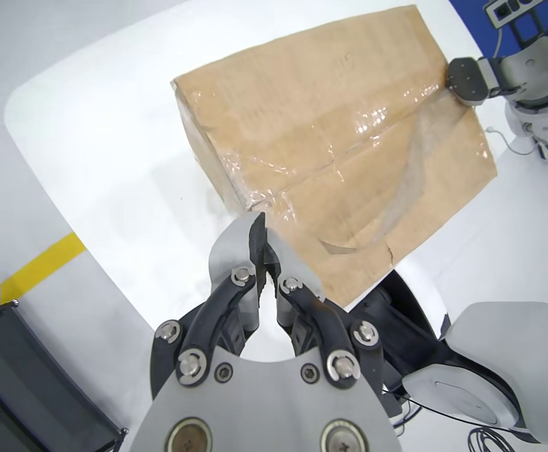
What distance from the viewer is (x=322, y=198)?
0.587ft

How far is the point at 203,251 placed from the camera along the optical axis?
1.003ft

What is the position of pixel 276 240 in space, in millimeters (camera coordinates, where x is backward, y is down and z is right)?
(-123, 6, 6)

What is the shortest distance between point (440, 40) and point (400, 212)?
0.59 meters

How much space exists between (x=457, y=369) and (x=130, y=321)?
1.11m

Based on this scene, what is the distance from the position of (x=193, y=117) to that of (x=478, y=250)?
2106 mm

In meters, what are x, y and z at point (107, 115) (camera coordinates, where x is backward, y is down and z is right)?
(-0.282, -0.166, -0.230)

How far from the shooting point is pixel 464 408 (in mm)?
393

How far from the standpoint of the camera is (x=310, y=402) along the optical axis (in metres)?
0.05

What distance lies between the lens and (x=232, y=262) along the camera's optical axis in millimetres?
101

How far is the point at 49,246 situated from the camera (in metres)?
0.81

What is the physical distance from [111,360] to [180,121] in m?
1.06

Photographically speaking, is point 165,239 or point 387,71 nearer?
point 387,71

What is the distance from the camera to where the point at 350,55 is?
7.52 inches

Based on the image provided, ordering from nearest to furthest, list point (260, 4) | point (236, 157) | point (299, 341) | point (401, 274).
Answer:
point (299, 341), point (236, 157), point (260, 4), point (401, 274)

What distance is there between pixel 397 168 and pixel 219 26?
37.4 cm

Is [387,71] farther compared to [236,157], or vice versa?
[387,71]

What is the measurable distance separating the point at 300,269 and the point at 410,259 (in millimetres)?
966

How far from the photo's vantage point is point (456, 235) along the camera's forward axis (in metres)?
1.38

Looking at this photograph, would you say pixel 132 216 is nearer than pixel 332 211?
No

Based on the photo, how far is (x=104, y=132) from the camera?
28.0 cm

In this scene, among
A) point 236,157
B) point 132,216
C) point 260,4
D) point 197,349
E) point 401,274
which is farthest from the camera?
point 401,274

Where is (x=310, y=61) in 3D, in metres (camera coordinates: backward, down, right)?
(-0.180, -0.154, 0.041)
